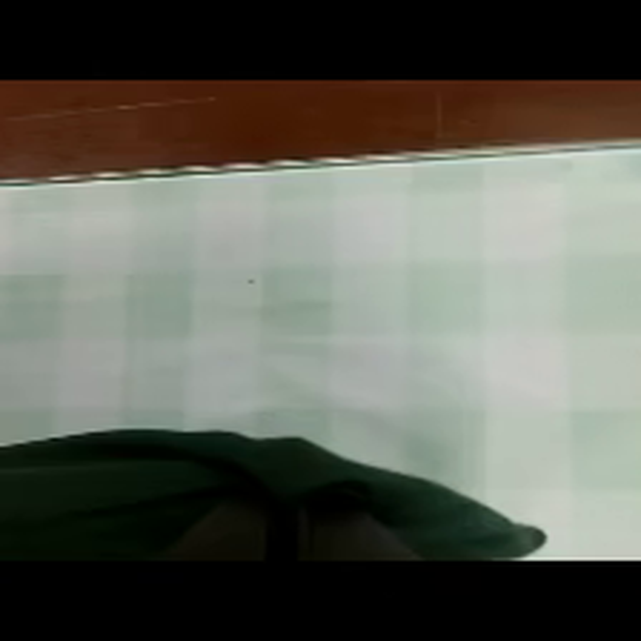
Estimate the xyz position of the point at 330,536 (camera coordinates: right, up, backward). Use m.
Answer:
(0.011, -0.039, -0.143)

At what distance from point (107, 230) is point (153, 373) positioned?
9.5 cm

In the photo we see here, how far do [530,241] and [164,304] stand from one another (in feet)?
0.68

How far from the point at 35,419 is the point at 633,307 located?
0.33 metres

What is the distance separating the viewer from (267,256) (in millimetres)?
379

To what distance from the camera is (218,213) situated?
0.39 meters

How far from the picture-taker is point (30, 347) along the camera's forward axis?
0.40 meters

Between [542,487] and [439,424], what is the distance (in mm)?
59

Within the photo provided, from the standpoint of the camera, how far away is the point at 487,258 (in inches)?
13.92

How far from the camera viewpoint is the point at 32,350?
15.61 inches

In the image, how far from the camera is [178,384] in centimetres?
37.7

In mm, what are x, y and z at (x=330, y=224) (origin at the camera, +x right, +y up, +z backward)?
(30, 75, -374)

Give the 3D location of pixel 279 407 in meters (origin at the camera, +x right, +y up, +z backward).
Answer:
(0.000, -0.029, -0.364)

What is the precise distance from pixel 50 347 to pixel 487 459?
10.19 inches

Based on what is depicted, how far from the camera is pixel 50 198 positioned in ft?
1.35

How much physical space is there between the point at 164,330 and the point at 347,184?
136mm

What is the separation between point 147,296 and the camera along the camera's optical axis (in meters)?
0.39

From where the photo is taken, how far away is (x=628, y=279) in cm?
34.0
